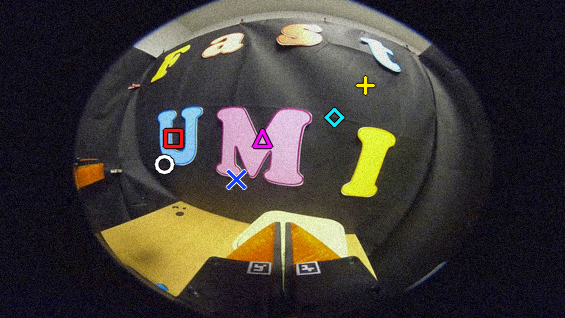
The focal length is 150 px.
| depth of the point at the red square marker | 512 mm |
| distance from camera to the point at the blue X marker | 559 mm |
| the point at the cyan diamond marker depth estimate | 429 mm |
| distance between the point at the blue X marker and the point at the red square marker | 396 mm |
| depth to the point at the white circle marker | 584 mm |
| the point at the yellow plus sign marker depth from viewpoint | 369 mm |
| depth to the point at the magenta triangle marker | 488 mm |
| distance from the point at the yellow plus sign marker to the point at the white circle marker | 1045 mm |
